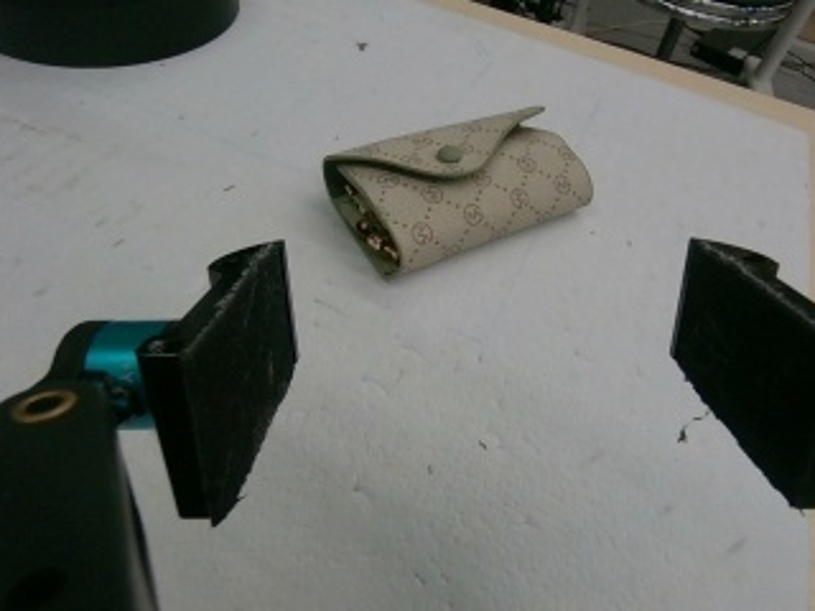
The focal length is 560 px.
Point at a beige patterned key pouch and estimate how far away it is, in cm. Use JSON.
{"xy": [434, 189], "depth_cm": 21.8}
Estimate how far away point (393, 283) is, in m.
0.22
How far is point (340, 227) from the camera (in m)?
0.24
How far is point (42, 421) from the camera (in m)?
0.06
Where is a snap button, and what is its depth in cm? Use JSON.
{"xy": [449, 154], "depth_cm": 22.2}
